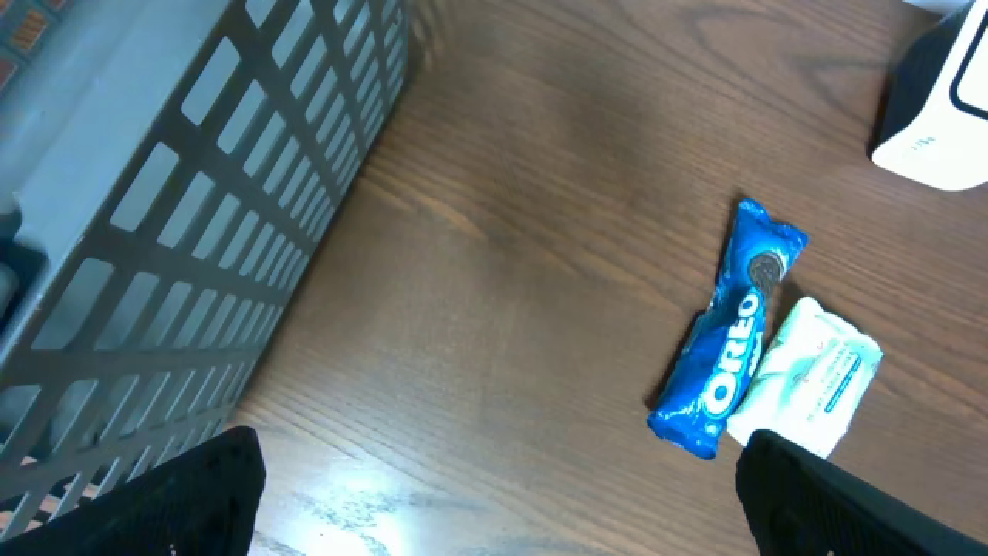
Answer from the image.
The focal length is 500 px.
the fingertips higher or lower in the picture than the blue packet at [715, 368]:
lower
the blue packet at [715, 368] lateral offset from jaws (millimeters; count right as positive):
150
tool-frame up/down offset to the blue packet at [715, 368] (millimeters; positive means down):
133
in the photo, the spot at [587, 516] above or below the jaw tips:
below
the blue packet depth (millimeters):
342
